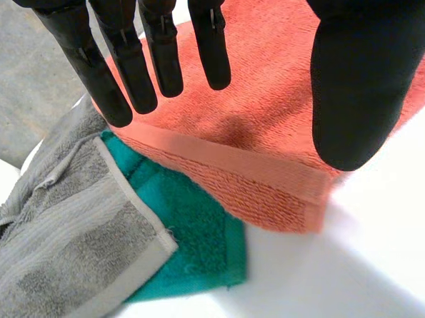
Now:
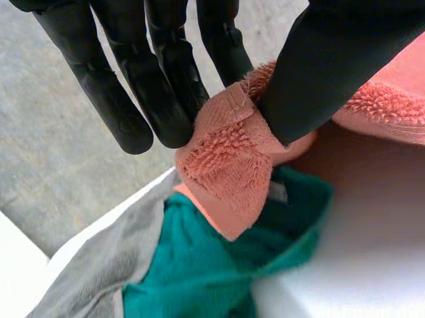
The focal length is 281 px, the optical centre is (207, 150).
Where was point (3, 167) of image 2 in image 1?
out of view
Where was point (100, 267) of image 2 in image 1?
[72, 127]
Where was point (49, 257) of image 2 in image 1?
[19, 167]
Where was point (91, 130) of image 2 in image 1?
[15, 23]
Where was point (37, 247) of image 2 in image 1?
[3, 161]
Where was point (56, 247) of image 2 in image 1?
[23, 158]
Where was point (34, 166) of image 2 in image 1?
out of view
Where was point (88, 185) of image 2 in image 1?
[34, 89]
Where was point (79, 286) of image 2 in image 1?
[57, 144]
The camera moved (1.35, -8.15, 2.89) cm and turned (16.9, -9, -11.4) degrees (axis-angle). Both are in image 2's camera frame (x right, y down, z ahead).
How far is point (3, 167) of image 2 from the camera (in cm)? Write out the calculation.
Match in image 1: out of view, so can't triangulate
Depth ≈ 53.6 cm
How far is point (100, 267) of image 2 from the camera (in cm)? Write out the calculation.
Match in image 1: (72, 127)
Lens distortion: small
Corrected for the turn = (72, 127) rotated by (-16.9, 9, 11.4) degrees = (121, 188)
Parallax in y = 188 - 267 = -79 px
Pixels from centre = 188 - 150 = 38 px
Depth = (focal length · move down - pixels from centre · move ahead) / parallax = (281 · (-8.15) - 38 · 2.89) / (-79) = (-2290.15 - 109.82) / (-79) = -2399.97 / (-79) = 30.4 cm
